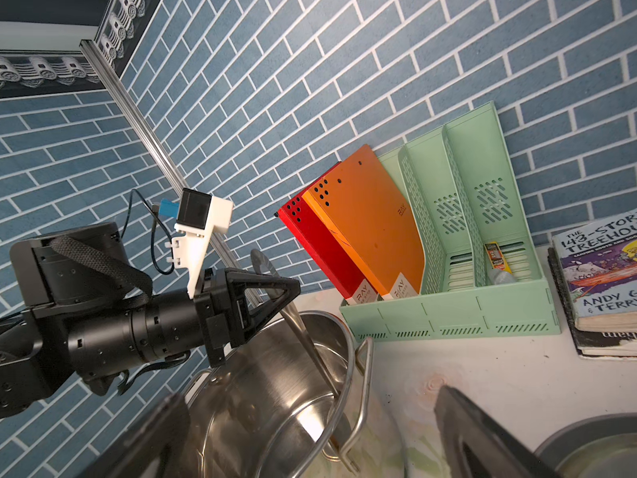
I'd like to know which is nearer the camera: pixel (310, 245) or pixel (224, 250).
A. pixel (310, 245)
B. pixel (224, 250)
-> A
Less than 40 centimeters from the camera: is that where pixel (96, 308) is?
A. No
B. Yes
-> B
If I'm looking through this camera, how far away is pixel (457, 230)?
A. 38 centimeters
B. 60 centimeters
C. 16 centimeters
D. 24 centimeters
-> B
